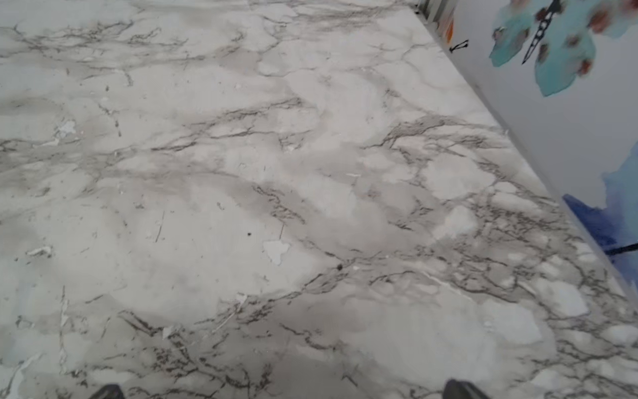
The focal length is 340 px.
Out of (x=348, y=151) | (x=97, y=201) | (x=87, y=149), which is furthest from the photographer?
(x=348, y=151)

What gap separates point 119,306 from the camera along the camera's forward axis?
0.156 m

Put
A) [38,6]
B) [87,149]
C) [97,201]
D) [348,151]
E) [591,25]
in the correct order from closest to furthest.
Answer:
[97,201]
[87,149]
[348,151]
[38,6]
[591,25]

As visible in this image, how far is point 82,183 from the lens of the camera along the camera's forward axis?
0.192 metres

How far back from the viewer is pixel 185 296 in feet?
0.547

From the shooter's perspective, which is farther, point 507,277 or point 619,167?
point 619,167

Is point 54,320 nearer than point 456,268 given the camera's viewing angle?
Yes

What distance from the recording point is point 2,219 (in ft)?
0.547

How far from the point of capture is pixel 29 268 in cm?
15.5

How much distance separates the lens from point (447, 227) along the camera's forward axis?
237 mm

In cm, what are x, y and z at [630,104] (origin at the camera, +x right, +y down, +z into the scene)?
(25.3, -7.2, 31.5)

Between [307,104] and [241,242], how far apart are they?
0.456 ft

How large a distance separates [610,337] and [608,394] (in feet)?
0.112

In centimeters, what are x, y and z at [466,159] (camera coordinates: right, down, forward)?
(11.4, -2.9, 28.4)

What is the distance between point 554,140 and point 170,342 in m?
0.382

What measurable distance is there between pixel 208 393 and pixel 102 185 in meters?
0.133

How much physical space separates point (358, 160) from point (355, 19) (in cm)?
22.3

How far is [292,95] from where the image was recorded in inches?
11.36

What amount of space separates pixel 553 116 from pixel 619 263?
0.454ft

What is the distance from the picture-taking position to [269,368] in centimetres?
15.7

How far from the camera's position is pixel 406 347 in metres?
0.180

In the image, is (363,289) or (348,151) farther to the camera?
(348,151)

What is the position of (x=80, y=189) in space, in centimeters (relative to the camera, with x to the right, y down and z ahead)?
(-14.6, -0.6, 19.0)
